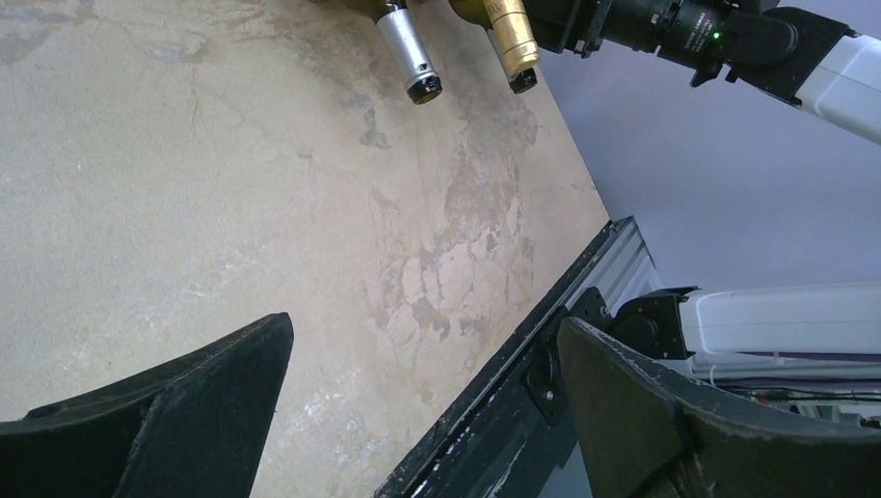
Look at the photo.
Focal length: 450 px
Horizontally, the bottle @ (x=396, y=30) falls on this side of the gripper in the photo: left
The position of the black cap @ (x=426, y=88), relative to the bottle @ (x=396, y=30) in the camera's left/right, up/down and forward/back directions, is 2.3 centimetres to the right, 4.4 centimetres down and 0.6 centimetres forward.
